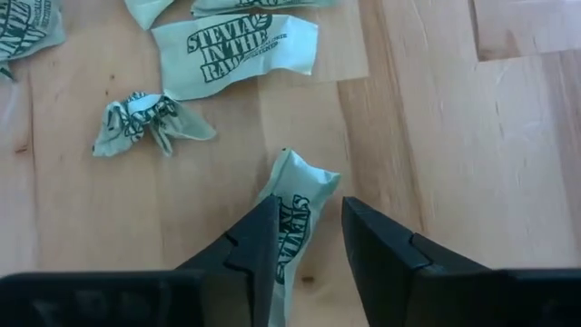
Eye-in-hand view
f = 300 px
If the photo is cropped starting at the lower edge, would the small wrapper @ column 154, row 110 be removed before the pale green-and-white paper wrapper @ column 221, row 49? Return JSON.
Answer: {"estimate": "yes"}
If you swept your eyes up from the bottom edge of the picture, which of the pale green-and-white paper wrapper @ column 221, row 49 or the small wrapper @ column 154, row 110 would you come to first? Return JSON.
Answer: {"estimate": "the small wrapper"}
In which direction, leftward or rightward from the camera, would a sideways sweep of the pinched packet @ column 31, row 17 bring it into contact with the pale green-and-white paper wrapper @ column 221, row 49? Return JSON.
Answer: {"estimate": "rightward"}
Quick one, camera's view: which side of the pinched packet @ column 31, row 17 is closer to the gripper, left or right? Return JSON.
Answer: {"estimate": "right"}
